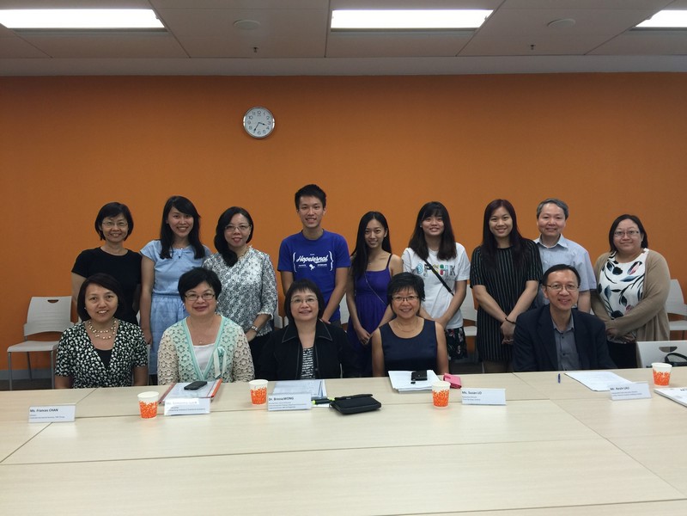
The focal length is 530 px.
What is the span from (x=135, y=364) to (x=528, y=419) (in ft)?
6.22

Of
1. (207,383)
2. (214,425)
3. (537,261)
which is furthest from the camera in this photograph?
(537,261)

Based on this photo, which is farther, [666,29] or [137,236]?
[137,236]

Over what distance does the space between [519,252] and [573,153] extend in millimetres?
2448

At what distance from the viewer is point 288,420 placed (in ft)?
6.63

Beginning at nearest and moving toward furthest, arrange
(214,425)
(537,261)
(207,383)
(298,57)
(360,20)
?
1. (214,425)
2. (207,383)
3. (537,261)
4. (360,20)
5. (298,57)

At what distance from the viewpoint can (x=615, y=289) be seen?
324cm

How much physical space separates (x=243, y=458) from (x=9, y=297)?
4294 mm

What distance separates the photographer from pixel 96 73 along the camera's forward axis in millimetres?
4770

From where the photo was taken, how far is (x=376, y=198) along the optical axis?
5.06 metres

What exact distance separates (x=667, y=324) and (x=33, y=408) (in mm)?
3425

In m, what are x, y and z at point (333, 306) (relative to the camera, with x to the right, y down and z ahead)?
(-0.06, 0.31, 3.34)

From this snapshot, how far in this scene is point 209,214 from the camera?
16.3 feet

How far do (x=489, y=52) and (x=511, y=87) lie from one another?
765 mm

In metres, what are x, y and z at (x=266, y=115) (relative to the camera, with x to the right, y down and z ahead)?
(-0.72, -1.32, 4.92)

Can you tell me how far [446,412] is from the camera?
2.07m

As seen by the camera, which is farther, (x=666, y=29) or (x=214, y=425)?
(x=666, y=29)

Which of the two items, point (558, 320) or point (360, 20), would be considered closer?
point (558, 320)

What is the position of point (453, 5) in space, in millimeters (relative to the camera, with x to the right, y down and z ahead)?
(726, -1657, 3475)

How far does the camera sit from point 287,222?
502 cm

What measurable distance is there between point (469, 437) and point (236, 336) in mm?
1293

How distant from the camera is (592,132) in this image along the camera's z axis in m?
5.09

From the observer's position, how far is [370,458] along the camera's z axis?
1667 millimetres
